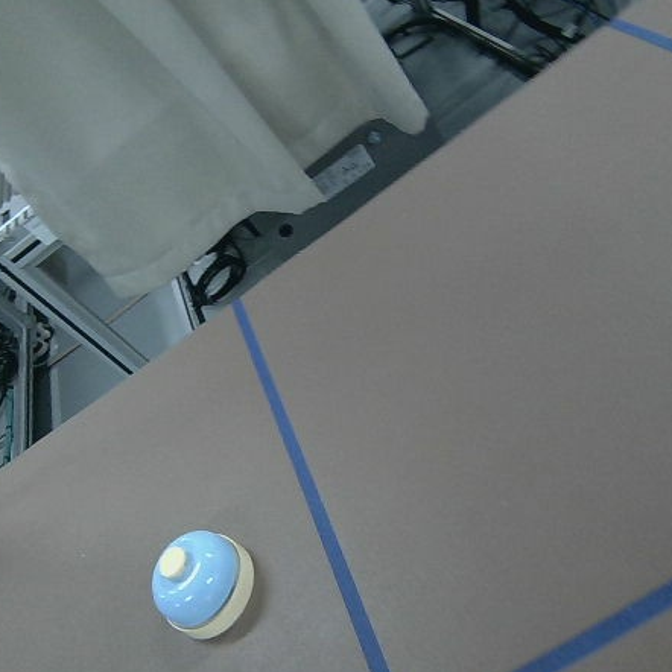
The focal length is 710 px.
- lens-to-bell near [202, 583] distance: 43.3 cm
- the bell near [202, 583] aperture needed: 6.2 cm
